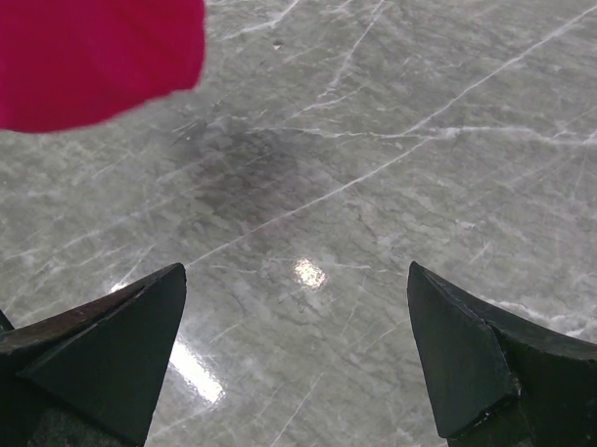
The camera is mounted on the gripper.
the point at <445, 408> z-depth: 10.6 centimetres
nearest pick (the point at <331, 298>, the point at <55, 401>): the point at <55, 401>
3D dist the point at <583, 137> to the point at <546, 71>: 8.7 centimetres
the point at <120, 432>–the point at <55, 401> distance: 3.2 centimetres
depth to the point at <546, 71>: 40.8 centimetres
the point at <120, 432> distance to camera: 10.0 centimetres
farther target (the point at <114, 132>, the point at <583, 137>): the point at <114, 132>
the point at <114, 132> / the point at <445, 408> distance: 45.7 centimetres
